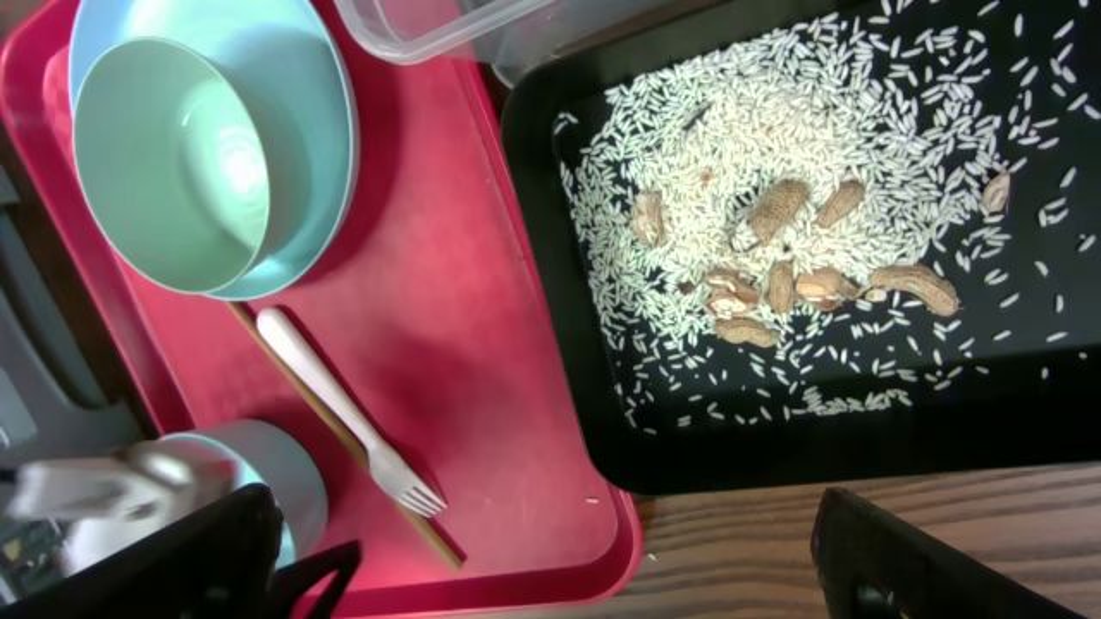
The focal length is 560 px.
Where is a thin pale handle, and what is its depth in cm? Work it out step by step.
Pixel: (277, 329)
Edges: (261, 311), (374, 447)
Size in pixels = sqrt((374 - 261)^2 + (447 - 311)^2) = 177 px
Actual size ≈ 10.3 cm
Depth = focal length * actual size / size in pixels = 560 * 10.3 / 177 = 32.6 cm
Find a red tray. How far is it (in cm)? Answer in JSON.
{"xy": [418, 308], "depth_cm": 30.0}
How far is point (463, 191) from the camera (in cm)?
27.6
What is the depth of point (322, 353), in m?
0.327
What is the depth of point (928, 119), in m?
0.210
